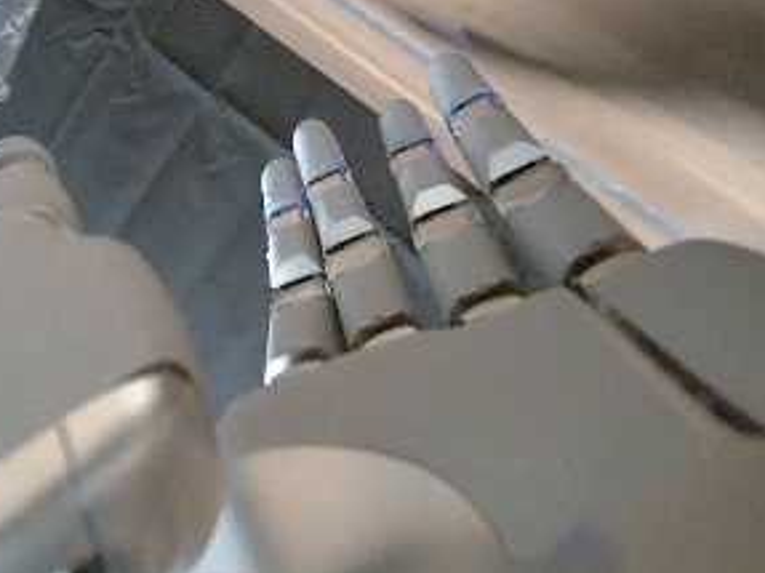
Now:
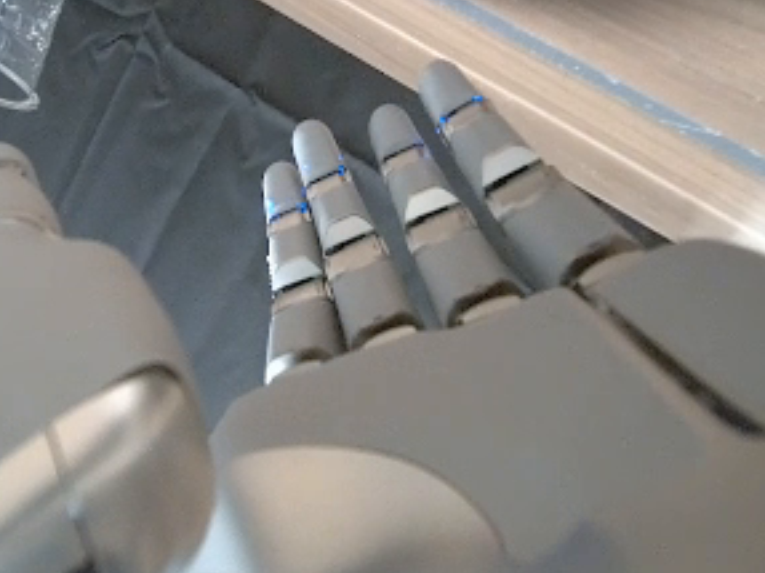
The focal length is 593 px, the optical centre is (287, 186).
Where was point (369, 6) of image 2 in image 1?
[333, 34]
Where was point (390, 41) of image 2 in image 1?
[353, 67]
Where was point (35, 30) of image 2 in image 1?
[12, 26]
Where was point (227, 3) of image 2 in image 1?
[205, 9]
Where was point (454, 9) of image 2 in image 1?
[404, 51]
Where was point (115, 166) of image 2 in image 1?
[82, 156]
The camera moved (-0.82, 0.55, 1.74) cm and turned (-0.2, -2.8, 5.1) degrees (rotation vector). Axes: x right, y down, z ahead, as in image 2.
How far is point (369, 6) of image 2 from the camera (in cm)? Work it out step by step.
Match in image 1: (333, 34)
Lens distortion: small, but non-square pixels can throw off triangulation
Depth ≈ 31.4 cm
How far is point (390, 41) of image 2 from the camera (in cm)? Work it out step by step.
Match in image 1: (353, 67)
Lens distortion: small, but non-square pixels can throw off triangulation
Depth ≈ 36.4 cm
